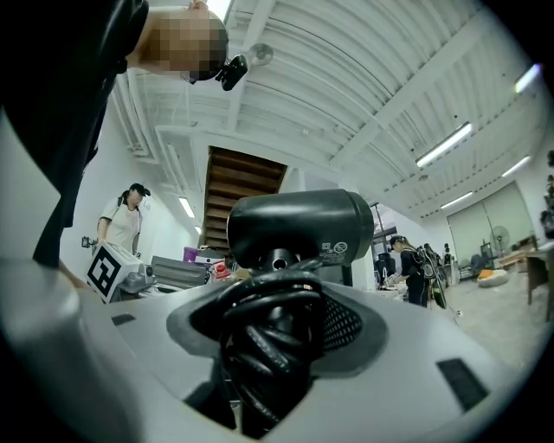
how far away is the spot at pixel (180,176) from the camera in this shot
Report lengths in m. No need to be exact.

2.07 metres

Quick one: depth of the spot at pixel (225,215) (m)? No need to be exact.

2.48 metres

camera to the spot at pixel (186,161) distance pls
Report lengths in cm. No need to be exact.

187 centimetres

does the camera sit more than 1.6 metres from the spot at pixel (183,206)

yes

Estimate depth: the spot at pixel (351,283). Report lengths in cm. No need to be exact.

165 centimetres

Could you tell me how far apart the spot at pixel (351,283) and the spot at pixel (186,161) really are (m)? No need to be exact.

3.30 metres

